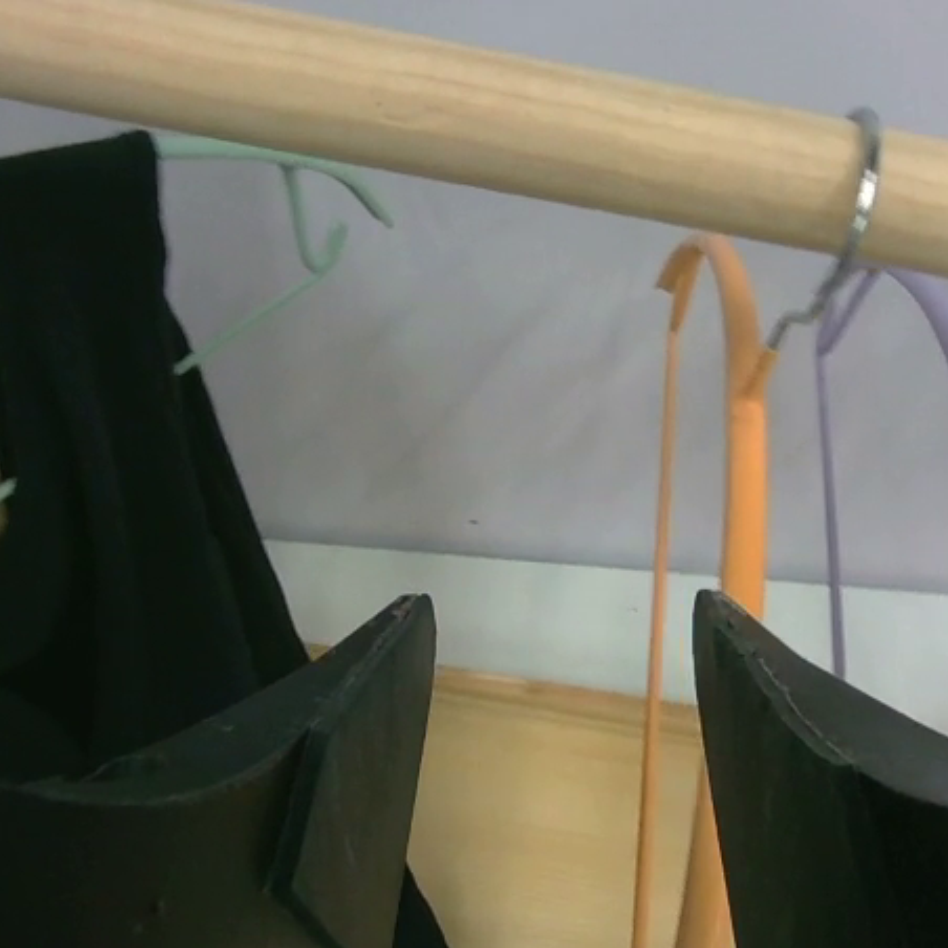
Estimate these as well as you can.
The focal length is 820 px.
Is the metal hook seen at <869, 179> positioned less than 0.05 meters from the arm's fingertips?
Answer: no
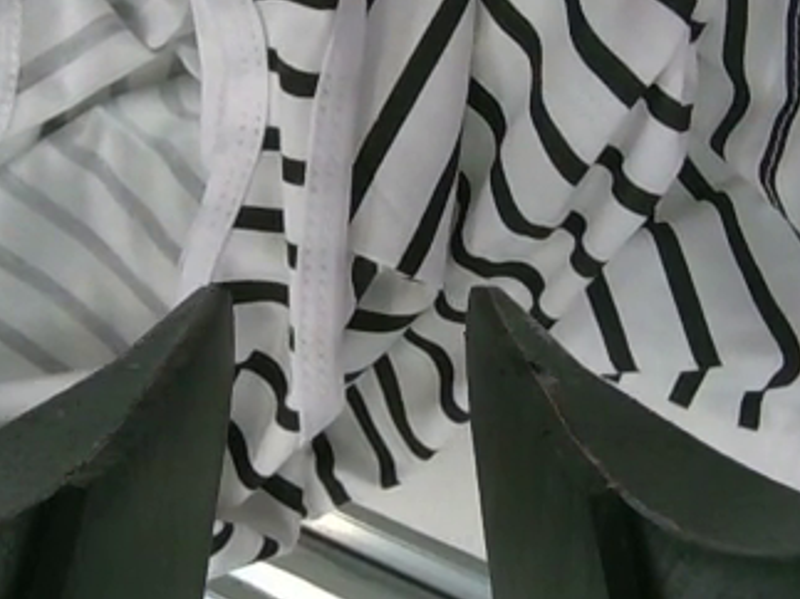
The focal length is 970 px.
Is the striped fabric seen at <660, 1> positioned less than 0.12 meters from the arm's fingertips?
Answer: yes
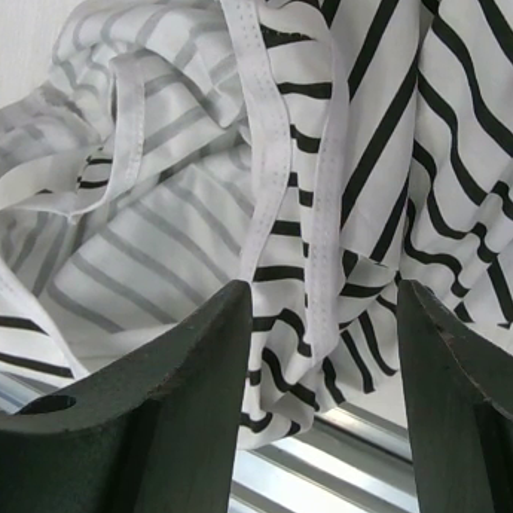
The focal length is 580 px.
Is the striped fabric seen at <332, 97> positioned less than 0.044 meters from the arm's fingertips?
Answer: no
